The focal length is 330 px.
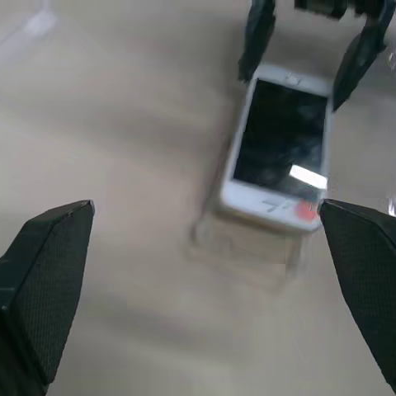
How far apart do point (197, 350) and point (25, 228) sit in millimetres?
98

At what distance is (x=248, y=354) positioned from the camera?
143 mm

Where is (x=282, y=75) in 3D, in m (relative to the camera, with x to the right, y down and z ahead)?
(0.060, -0.088, 0.237)

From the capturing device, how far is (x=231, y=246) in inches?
6.77

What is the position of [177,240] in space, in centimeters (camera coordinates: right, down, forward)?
(-1.1, 2.2, 16.9)

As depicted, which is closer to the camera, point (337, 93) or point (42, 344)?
point (42, 344)

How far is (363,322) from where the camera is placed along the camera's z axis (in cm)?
7.9

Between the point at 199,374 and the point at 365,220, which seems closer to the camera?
the point at 365,220

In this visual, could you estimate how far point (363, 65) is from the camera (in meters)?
0.215

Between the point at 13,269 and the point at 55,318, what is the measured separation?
17 mm

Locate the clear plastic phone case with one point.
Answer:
(246,246)

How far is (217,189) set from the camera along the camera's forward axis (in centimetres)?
18.9

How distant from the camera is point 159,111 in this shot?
0.217m

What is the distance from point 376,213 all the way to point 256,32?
18.2cm

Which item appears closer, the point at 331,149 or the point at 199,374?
the point at 199,374

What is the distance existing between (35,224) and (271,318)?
0.118 m

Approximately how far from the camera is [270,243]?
17.5 centimetres

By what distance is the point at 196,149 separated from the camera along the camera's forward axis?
0.203 meters
